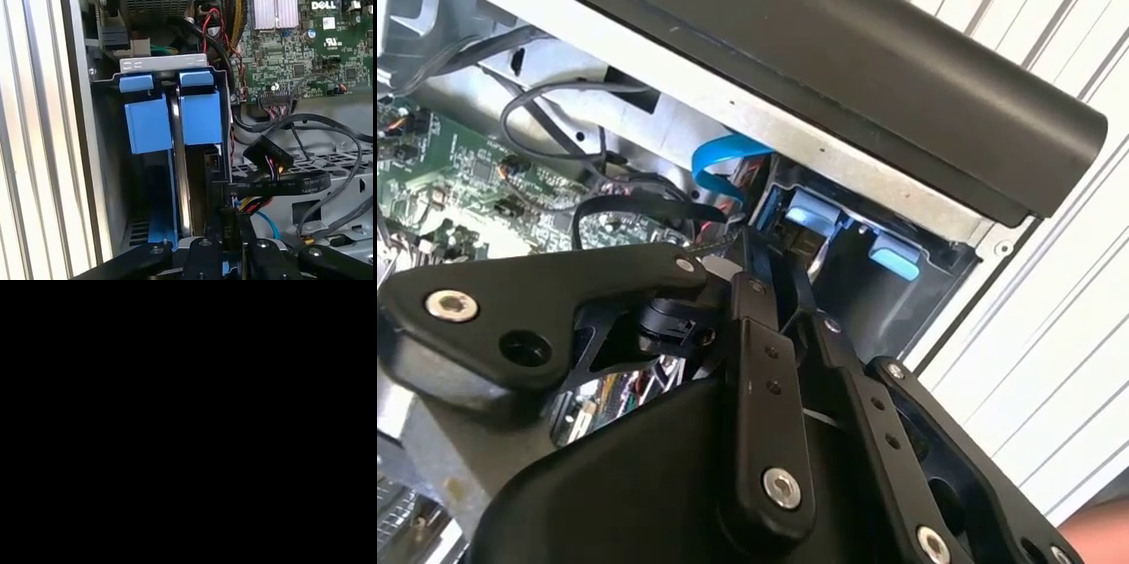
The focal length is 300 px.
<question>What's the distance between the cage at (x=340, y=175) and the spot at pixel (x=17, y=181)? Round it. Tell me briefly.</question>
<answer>11 in</answer>
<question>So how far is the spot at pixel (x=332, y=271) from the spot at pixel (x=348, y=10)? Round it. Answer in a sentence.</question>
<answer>It comes to 12 in.</answer>
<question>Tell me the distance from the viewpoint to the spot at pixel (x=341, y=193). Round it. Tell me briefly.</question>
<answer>Around 9 in.</answer>
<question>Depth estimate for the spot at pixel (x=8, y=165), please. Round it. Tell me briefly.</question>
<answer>11 in, roughly.</answer>
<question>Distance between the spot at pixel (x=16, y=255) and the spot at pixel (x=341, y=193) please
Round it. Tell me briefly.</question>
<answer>Just about 12 in.</answer>
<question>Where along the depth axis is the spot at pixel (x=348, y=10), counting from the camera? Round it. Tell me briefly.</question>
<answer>12 in.</answer>
